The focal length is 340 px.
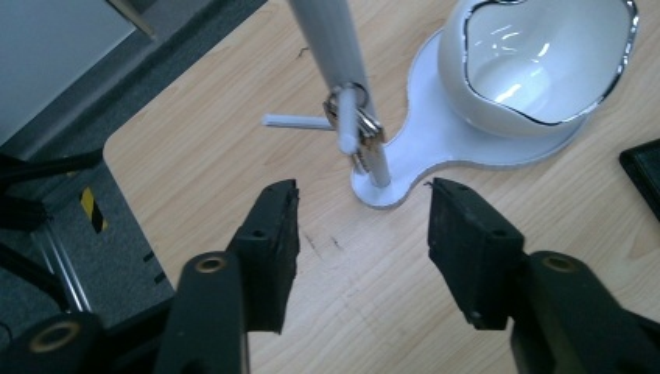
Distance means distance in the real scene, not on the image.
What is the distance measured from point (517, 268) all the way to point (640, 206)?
304 millimetres

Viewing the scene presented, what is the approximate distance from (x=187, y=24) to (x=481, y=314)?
59.75 inches

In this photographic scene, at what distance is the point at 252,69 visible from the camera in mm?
412

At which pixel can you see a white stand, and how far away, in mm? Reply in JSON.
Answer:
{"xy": [343, 53], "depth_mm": 136}

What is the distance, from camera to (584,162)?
0.301 m

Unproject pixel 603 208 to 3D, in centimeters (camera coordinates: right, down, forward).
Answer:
(23.5, 1.8, 28.8)

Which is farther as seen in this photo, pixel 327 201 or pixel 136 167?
pixel 136 167

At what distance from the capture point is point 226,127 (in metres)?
0.399

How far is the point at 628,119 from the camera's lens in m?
0.302

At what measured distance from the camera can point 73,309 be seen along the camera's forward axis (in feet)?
3.637

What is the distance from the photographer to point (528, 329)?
0.066m

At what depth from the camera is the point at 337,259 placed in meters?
0.329

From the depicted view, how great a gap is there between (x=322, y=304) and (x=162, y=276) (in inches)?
36.32

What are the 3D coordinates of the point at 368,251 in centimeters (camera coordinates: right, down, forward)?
(3.6, 6.2, 32.4)

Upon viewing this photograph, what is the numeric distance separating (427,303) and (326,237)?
11.1 cm

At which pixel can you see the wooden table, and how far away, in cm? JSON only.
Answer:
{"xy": [234, 147], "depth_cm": 38.9}

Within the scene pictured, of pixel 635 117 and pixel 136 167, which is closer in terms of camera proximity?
pixel 635 117

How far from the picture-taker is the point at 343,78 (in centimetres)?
14.8
